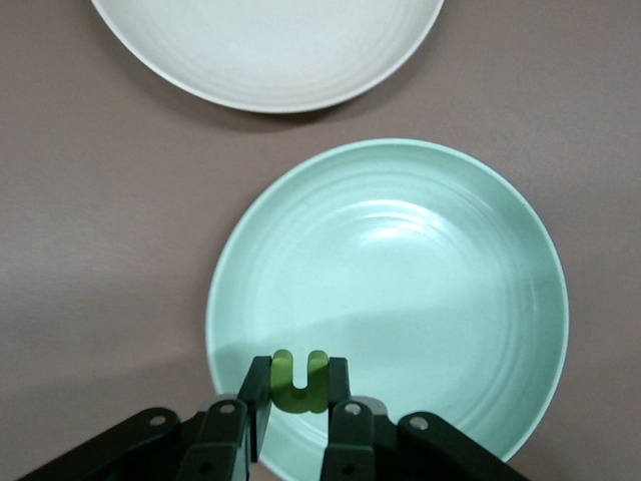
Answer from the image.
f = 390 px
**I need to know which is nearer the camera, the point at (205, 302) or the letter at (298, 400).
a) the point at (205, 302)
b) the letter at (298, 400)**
b

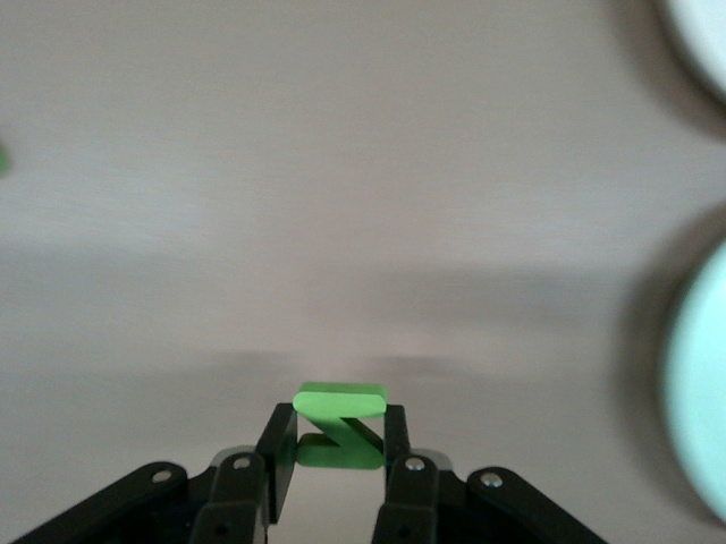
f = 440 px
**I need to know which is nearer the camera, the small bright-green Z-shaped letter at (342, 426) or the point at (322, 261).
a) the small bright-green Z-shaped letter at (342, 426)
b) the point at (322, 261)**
a

